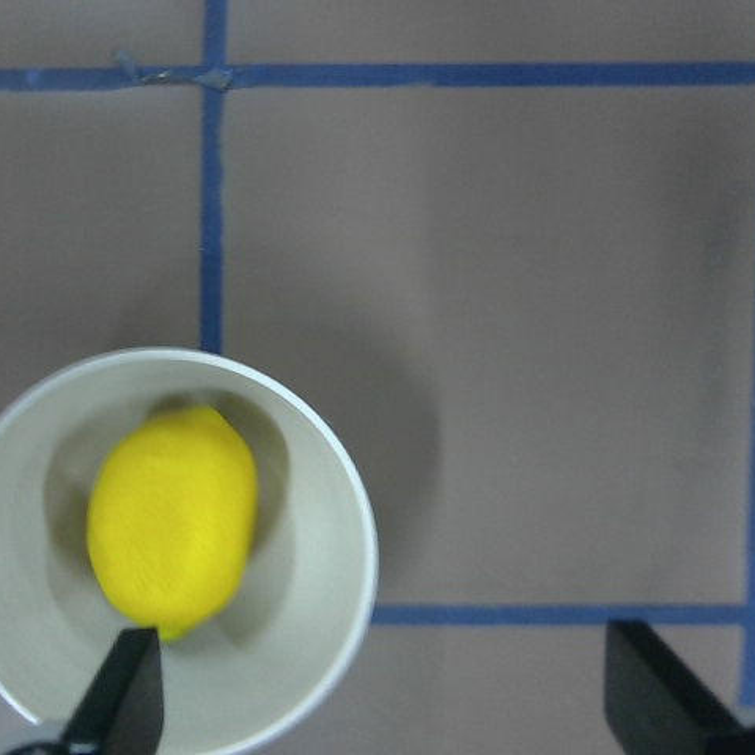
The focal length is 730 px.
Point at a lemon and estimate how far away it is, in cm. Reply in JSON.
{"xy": [175, 488], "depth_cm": 26.8}
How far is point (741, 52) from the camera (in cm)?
30.9
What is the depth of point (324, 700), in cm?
33.4
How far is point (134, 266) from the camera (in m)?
0.320
